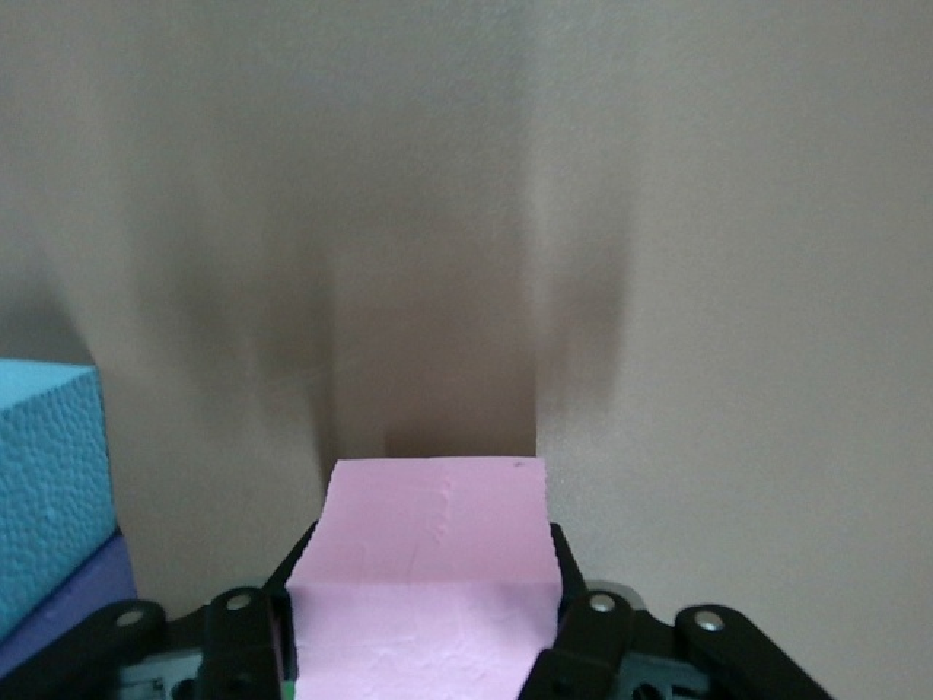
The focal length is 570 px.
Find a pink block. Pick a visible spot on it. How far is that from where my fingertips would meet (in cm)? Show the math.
Where the fingertips would meet: at (435, 569), depth: about 16.4 cm
Pink block: at (426, 579), depth: about 12.0 cm
Ahead = object depth - fingertip depth = 12.0 - 16.4 = -4.4 cm
Right of the fingertips: about 0.1 cm
Down from the fingertips: about -1.5 cm
Straight-line distance = sqrt(ahead^2 + right^2 + down^2) = sqrt((-4.4)^2 + 0.1^2 + (-1.5)^2) = 4.6 cm
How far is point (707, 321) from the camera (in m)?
0.170
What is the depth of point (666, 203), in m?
0.160
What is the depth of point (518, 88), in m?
0.152
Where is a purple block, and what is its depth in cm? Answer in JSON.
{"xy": [102, 582], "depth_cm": 17.9}
